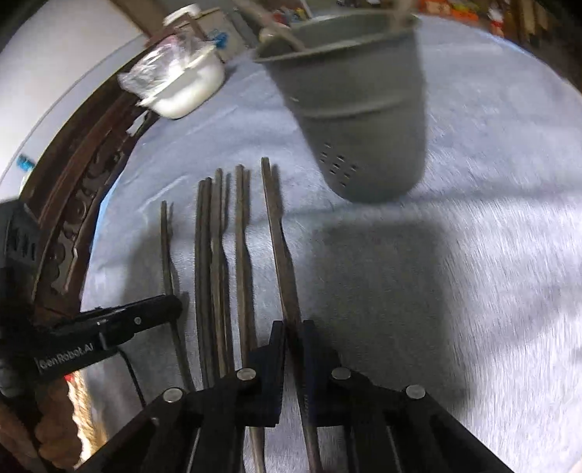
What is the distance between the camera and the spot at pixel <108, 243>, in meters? 0.299 m
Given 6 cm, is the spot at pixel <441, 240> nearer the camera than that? No
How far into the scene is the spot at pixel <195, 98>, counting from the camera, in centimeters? 37.1 cm
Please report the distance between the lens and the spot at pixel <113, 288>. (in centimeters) 23.5 cm
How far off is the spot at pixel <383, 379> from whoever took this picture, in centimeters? 9.7 cm
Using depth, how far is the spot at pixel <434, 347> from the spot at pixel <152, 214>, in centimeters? 30.9 cm
